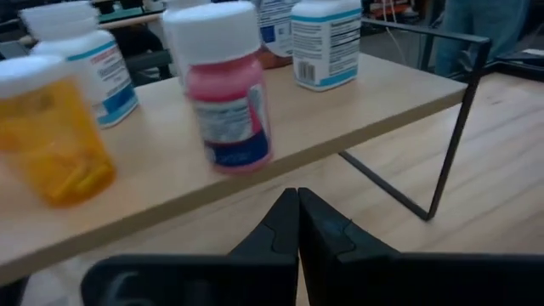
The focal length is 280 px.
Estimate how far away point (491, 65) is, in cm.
57.0
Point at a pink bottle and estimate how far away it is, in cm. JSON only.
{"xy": [216, 30], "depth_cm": 11.2}
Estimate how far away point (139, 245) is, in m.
0.299
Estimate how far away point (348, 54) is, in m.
0.214
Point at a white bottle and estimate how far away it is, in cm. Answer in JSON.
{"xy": [325, 19], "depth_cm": 19.0}
